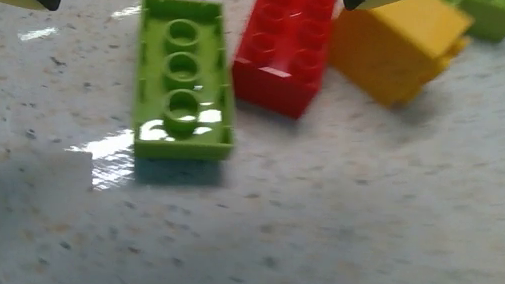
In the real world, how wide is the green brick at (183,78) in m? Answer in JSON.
{"result_m": 0.031}
